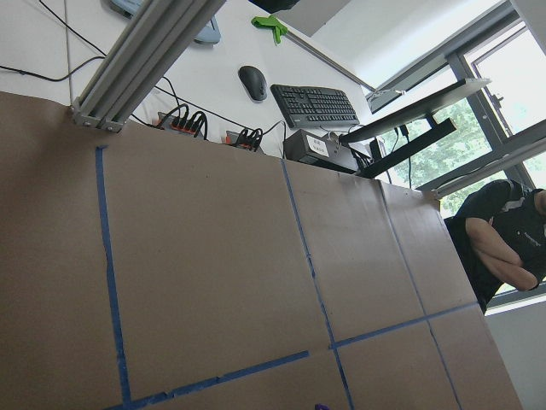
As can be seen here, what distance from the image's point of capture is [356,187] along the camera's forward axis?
1054 mm

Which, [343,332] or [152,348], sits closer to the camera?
[152,348]

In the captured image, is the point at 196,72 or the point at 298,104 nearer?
the point at 196,72

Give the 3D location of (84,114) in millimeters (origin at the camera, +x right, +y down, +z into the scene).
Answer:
(-255, -126, 536)

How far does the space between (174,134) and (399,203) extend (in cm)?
77.0

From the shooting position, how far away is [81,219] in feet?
1.646

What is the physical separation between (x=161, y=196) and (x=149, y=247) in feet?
0.285

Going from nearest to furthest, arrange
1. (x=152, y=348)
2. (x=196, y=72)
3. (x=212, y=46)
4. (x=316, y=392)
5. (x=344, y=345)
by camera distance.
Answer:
(x=152, y=348) → (x=316, y=392) → (x=344, y=345) → (x=196, y=72) → (x=212, y=46)

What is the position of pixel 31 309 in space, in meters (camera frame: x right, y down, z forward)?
(-0.259, 0.109, 0.423)

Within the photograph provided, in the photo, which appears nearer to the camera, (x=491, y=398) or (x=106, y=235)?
(x=106, y=235)

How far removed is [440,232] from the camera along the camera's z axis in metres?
1.335

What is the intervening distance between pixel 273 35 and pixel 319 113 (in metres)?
0.308

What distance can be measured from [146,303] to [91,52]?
0.523 metres

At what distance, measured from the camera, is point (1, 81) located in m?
0.614

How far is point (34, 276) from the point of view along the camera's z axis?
0.439m

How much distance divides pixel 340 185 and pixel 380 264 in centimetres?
21.6

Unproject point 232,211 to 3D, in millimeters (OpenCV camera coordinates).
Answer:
(-72, 7, 695)

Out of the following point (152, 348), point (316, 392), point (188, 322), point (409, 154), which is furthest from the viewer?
point (409, 154)

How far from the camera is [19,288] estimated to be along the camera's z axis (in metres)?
0.423

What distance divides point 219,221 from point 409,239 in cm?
68.7

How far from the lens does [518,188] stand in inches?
76.97

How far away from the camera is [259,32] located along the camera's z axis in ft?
4.157

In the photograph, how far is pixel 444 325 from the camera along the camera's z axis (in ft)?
3.489
